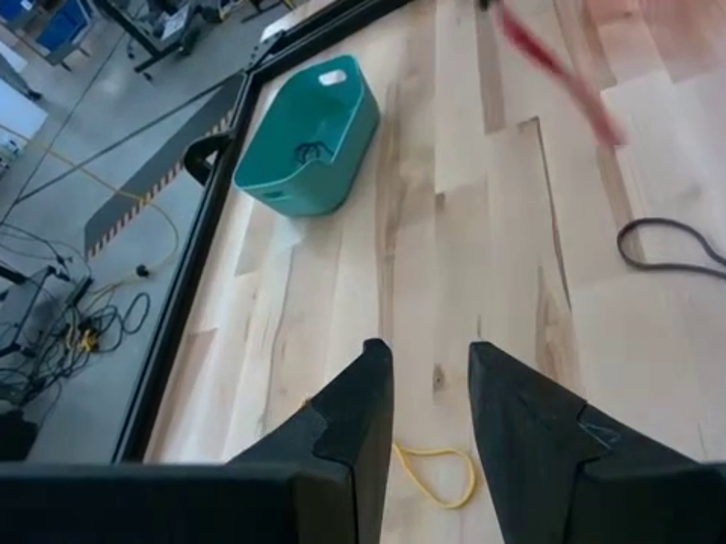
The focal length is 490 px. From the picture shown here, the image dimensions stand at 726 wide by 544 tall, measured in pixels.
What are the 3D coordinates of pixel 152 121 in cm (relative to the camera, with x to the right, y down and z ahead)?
(-158.8, -113.5, 376.9)

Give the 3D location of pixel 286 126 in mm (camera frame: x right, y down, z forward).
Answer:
(-79, -151, 513)

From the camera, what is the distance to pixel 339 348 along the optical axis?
1.176ft

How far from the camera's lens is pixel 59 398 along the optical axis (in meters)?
2.370

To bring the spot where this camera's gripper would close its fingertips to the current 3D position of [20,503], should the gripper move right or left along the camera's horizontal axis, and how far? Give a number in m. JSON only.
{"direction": "left", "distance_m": 0.041}

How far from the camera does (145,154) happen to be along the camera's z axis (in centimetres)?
346.4

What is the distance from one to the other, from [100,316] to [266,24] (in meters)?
2.273

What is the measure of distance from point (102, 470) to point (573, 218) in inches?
12.23

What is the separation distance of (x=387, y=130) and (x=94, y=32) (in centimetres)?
676.1

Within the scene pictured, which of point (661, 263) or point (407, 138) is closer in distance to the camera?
point (661, 263)

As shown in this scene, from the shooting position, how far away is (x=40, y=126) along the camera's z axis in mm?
5368

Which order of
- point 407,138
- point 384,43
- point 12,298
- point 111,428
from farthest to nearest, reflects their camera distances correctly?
1. point 12,298
2. point 111,428
3. point 384,43
4. point 407,138

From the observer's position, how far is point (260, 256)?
0.478 m

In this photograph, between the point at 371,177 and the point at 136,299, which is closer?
the point at 371,177

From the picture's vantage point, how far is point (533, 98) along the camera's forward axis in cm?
37.8

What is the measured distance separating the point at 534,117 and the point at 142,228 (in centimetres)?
285.3

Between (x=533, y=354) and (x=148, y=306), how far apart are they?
2.342 meters

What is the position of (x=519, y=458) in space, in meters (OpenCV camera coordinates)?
(0.025, 0.029, 0.075)

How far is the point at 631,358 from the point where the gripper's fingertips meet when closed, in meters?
0.181

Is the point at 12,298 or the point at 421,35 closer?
the point at 421,35

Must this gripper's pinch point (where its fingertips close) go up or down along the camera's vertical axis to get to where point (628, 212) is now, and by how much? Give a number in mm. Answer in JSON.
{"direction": "up", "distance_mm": 56}

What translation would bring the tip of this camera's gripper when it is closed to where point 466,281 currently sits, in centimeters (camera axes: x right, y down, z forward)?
(5.4, -1.3, 21.5)

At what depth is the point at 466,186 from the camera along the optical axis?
1.214 feet

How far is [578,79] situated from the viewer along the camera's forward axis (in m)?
0.361

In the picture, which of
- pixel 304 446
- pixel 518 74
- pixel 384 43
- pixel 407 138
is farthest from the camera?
pixel 384 43

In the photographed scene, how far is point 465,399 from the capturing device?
0.281m

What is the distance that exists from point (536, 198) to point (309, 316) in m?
0.193
